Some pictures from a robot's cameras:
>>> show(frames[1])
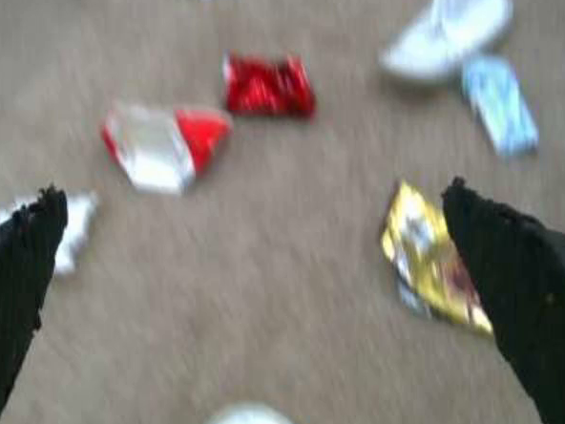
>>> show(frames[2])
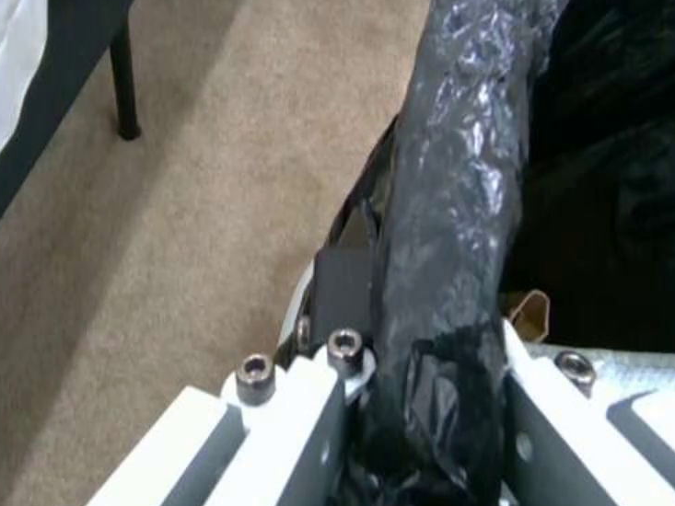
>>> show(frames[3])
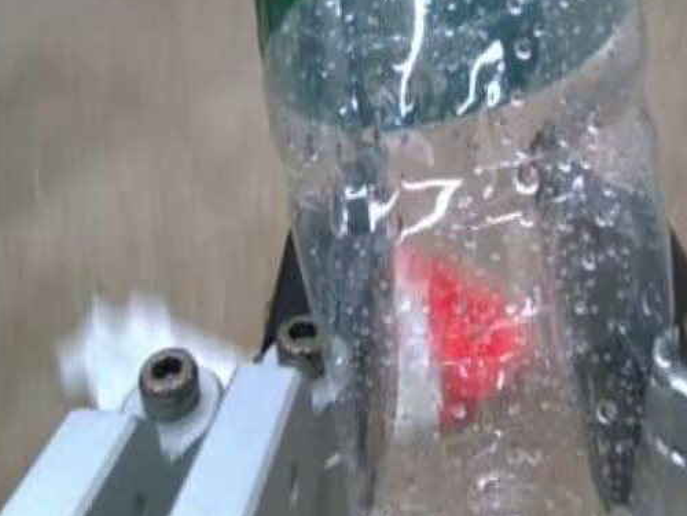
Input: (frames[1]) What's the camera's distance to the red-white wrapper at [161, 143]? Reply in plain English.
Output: I'd say 50.9 cm.
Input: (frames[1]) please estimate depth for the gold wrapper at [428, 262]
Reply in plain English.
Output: Maybe 44.6 cm.
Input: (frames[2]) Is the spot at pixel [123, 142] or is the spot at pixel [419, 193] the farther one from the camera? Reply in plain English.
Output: The spot at pixel [123, 142] is farther.
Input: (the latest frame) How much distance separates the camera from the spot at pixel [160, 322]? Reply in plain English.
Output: Close to 45.1 cm.
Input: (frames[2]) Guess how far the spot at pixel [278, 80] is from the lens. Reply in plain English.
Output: About 75.8 cm from the camera.
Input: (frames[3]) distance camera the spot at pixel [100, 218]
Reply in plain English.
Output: 50.7 cm from the camera.
